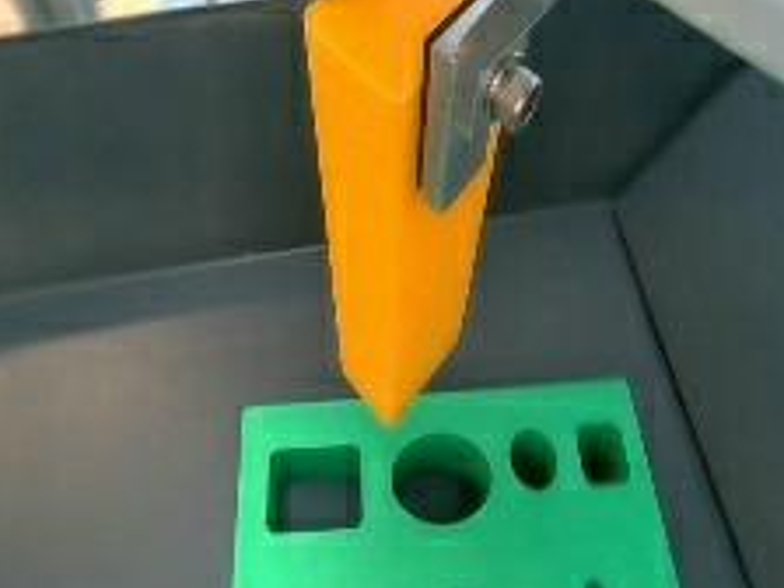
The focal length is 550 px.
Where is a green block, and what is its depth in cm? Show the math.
Pixel: (533, 512)
Edges: (239, 533), (663, 533)
Size in pixels = 663 − 239 = 424 px
True size ≈ 22.6 cm
Distance = focal length × true size / size in pixels = 550 × 22.6 / 424 = 29.3 cm
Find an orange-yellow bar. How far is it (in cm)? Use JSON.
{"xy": [400, 271], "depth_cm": 16.2}
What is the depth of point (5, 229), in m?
0.390
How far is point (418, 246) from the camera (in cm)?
16.3
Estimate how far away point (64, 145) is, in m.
0.361
